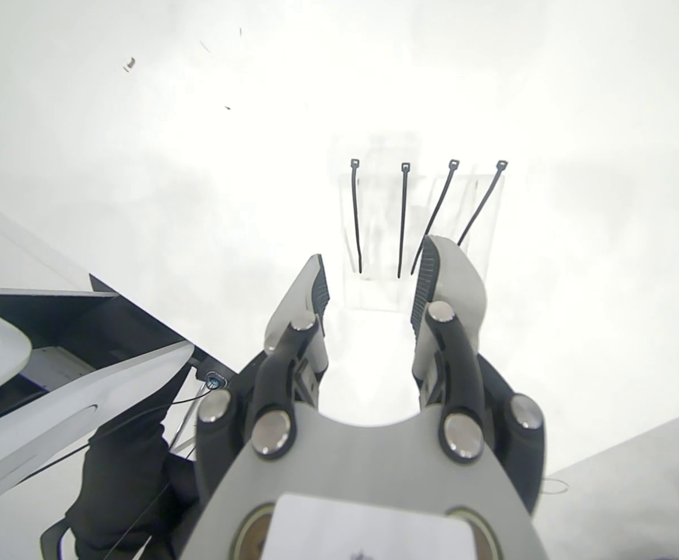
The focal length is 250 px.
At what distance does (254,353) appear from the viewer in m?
0.286

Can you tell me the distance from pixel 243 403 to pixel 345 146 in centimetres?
16.6

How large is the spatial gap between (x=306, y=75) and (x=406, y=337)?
0.220 m

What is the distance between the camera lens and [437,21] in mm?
131

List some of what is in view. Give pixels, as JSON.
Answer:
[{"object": "faint clear sheet", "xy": [377, 298]}]

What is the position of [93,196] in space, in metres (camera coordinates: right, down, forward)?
(-0.219, -0.077, 0.249)

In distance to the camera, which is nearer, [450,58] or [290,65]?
[450,58]

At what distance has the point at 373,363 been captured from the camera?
0.251m

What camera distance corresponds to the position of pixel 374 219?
19.2cm

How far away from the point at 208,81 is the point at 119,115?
84 mm

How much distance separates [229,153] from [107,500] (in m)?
1.042

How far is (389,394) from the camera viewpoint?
0.861ft

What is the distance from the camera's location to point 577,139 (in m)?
0.135

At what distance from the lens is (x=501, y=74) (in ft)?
0.435

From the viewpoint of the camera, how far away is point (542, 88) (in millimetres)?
130

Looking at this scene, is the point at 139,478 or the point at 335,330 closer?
the point at 335,330

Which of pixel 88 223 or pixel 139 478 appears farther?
pixel 139 478

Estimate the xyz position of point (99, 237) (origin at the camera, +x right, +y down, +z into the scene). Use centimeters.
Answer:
(-22.7, -4.3, 26.9)
